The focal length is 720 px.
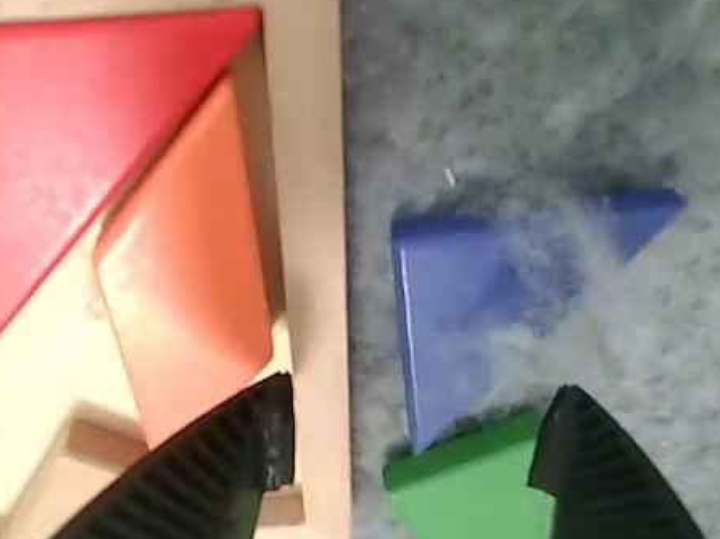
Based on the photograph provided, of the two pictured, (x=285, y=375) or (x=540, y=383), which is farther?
(x=540, y=383)

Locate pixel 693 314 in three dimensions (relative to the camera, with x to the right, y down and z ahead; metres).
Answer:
(0.068, 0.009, 0.148)

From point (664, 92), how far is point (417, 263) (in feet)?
0.161

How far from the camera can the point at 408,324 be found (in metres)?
0.132

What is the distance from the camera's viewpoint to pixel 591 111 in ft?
0.399

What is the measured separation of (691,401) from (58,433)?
13.5 cm

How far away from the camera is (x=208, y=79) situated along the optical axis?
0.332 feet

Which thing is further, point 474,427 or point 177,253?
point 474,427

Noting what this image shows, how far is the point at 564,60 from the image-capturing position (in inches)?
4.58

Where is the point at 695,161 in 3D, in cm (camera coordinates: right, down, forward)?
(5.9, -1.9, 12.9)

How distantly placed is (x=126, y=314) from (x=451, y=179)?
5.9 cm

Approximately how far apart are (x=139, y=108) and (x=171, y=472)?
51 millimetres

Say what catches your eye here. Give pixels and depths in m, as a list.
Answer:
- red triangle (4, 158): 0.103 m

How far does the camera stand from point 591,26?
11.4 cm

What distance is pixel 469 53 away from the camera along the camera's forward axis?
0.114 metres

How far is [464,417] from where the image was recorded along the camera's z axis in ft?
0.510

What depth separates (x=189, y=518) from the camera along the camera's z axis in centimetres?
9.4

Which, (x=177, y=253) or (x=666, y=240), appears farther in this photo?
(x=666, y=240)
